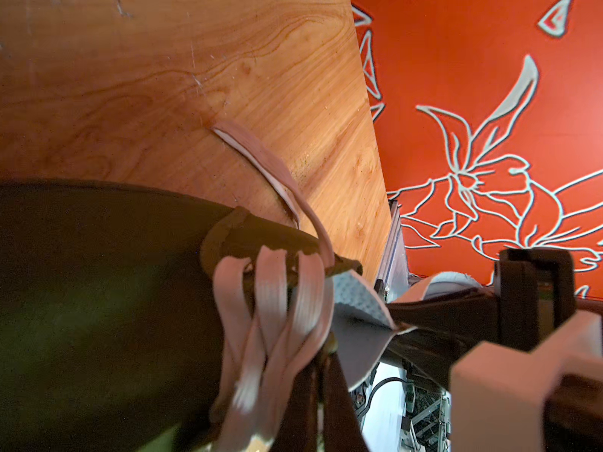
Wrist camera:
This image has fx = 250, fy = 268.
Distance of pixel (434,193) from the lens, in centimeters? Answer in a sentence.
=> From the lens, pixel (434,193) is about 56.1 centimeters away.
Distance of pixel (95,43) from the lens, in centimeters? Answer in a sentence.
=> From the lens, pixel (95,43) is about 11.8 centimeters away.
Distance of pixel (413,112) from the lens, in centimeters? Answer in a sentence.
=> From the lens, pixel (413,112) is about 47.2 centimeters away.
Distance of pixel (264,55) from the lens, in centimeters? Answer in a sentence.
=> From the lens, pixel (264,55) is about 20.8 centimeters away.
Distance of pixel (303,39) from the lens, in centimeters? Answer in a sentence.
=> From the lens, pixel (303,39) is about 25.4 centimeters away.
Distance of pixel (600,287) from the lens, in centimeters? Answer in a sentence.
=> From the lens, pixel (600,287) is about 52.2 centimeters away.
